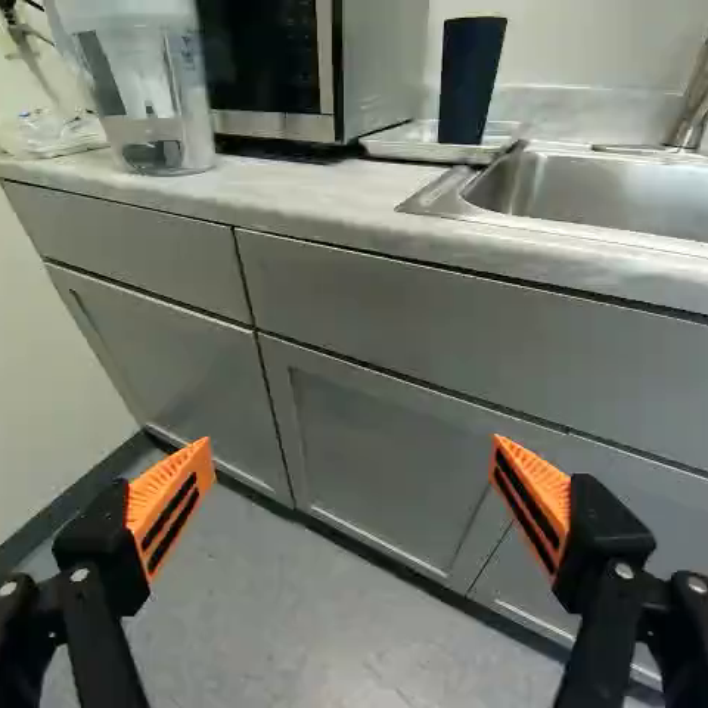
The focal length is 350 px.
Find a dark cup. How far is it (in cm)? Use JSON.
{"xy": [471, 77], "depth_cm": 50.7}
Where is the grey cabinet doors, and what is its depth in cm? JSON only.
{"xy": [379, 444], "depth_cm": 59.5}
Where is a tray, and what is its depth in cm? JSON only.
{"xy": [416, 143], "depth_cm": 53.2}
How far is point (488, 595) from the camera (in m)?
0.742
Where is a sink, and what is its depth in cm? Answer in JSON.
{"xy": [630, 193], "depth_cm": 60.3}
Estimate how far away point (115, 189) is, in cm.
52.9
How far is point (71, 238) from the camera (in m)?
0.676
